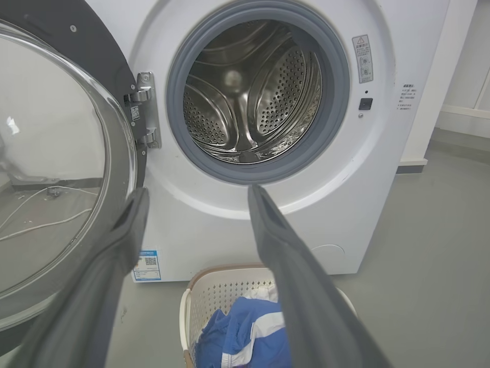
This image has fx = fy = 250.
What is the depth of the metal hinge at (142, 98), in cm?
43.2
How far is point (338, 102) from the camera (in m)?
0.464
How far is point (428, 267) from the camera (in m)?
0.703
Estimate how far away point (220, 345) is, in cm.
47.2
